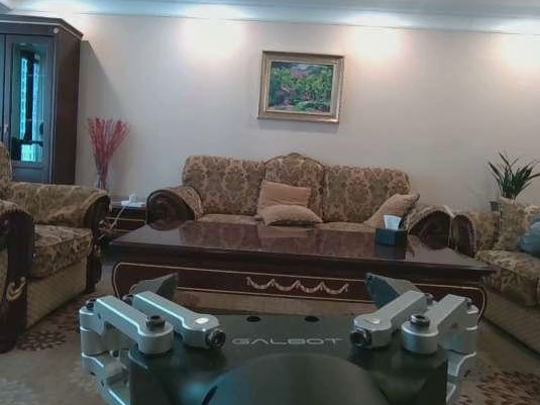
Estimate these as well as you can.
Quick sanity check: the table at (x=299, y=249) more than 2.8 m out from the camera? no
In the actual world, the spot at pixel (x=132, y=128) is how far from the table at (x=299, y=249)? roughly 2.69 m
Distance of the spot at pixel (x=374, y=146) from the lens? roughly 3.90 m
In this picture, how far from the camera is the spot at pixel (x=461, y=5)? roughly 3.77 m
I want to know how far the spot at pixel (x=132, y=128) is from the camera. roughly 3.88 m
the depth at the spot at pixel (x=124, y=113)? roughly 3.87 m
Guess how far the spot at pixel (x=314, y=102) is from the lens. roughly 3.86 m
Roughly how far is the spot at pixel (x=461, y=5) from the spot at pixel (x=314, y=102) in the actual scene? roughly 1.67 m
